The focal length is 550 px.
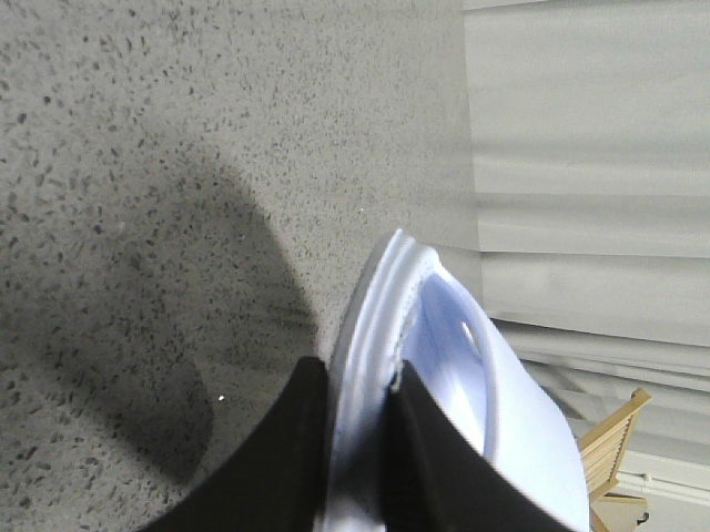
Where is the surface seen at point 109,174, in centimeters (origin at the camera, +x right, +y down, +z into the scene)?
(-6.8, -1.9, 15.2)

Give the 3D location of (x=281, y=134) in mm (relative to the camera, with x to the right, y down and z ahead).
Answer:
(-32, -47, 237)

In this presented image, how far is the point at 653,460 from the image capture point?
48.74 inches

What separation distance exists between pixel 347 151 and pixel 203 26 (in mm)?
135

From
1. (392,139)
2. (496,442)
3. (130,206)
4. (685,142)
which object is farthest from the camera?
(685,142)

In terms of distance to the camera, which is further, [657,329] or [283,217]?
[657,329]

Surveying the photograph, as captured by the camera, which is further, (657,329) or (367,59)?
(657,329)

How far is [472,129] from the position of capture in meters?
0.68

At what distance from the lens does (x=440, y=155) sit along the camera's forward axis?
52.1cm

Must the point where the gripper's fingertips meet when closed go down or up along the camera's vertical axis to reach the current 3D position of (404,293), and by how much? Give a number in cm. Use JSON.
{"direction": "up", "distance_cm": 2.3}

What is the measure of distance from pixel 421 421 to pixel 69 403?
4.18 inches

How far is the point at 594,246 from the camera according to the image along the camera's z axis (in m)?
0.76

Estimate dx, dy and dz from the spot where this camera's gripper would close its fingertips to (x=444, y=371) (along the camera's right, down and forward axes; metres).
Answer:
(0.026, 0.003, 0.039)

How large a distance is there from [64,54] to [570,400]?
1.21 m

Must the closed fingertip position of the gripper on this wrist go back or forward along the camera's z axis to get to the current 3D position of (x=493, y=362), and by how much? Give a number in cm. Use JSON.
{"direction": "forward", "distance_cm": 2.5}

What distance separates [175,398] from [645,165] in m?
0.61

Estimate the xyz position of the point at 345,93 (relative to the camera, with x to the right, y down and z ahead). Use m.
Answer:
(-0.005, -0.081, 0.296)

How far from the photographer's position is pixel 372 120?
0.34 m

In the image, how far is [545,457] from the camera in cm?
14.9

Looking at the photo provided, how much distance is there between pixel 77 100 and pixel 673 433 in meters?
1.29

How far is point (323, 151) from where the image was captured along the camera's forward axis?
27.9cm

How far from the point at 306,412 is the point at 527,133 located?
62.8 cm

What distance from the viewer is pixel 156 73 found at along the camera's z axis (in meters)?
0.17

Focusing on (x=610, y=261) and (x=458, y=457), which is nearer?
(x=458, y=457)

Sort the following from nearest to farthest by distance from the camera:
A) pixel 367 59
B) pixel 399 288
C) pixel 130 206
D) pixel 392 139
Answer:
1. pixel 399 288
2. pixel 130 206
3. pixel 367 59
4. pixel 392 139

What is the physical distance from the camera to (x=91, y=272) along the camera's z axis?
0.15 m

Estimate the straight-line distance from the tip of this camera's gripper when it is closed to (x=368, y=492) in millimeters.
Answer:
25
